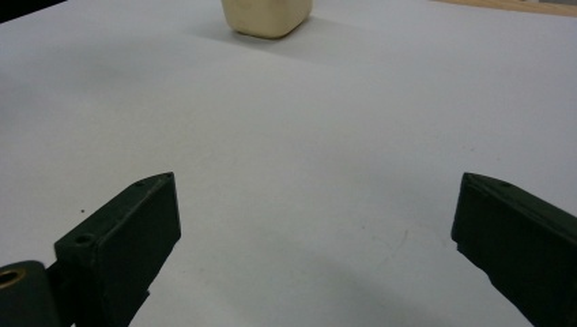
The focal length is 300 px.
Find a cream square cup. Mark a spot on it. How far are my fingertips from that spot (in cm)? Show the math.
Where the fingertips would meet: at (311, 180), depth ≈ 11.2 cm
Cream square cup: at (261, 18), depth ≈ 29.7 cm
Ahead = object depth - fingertip depth = 29.7 - 11.2 = 18.5 cm
Right of the fingertips ≈ -3.5 cm
Down from the fingertips ≈ -15.2 cm
Straight-line distance = √(ahead² + right² + down²) = √(18.5² + (-3.5)² + (-15.2)²) = 24.2 cm
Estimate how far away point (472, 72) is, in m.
0.244
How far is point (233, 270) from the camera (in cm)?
14.7
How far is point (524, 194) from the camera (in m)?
0.074
